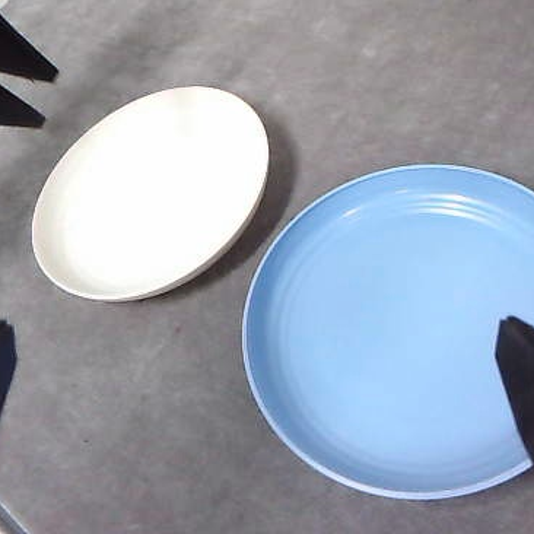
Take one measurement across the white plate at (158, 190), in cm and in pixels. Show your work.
Real size ≈ 19.5 cm
Opposite edges: (60, 286), (244, 102)
Size in pixels = √((244 − 60)² + (286 − 102)²) = 260 px
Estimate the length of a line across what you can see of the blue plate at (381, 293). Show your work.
Real size ≈ 19.6 cm
Opposite edges: (318, 469), (522, 186)
Size in pixels = √((522 − 318)² + (469 − 186)²) = 349 px
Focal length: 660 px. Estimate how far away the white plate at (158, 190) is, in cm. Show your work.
Distance from the camera = focal length × real size ÷ size in pixels = 660 × 19.5 ÷ 260 = 49.5 cm
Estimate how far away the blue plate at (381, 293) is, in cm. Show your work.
Distance from the camera = focal length × real size ÷ size in pixels = 660 × 19.6 ÷ 349 = 37.1 cm
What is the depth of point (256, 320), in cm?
40.0
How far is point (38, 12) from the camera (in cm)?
77.7
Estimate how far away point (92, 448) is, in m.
0.41
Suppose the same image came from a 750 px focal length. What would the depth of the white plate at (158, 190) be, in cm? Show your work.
Distance from the camera = focal length × real size ÷ size in pixels = 750 × 19.5 ÷ 260 = 56.2 cm
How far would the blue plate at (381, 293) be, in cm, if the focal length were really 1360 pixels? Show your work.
Distance from the camera = focal length × real size ÷ size in pixels = 1360 × 19.6 ÷ 349 = 76.4 cm
